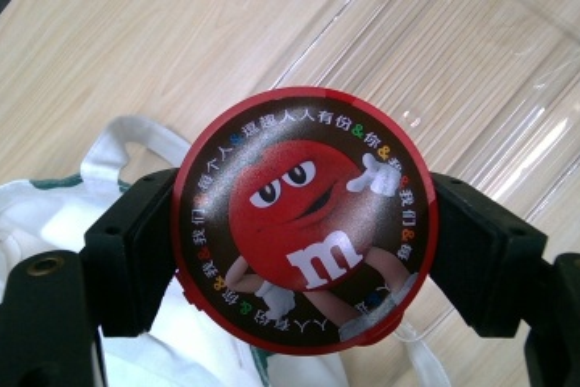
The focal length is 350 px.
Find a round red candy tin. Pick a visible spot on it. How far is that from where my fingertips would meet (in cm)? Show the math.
Where the fingertips would meet: pixel (306, 199), depth ≈ 11.2 cm
Round red candy tin: pixel (305, 207), depth ≈ 7.2 cm
Forward = object depth - fingertip depth = 7.2 - 11.2 = -4.0 cm
Right of the fingertips ≈ -0.4 cm
Down from the fingertips ≈ 0.1 cm
Total distance = √(forward² + right² + down²) = √((-4.0)² + (-0.4)² + 0.1²) = 4.0 cm
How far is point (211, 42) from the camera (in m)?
0.292
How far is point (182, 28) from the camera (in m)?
0.295
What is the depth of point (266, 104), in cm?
7.3
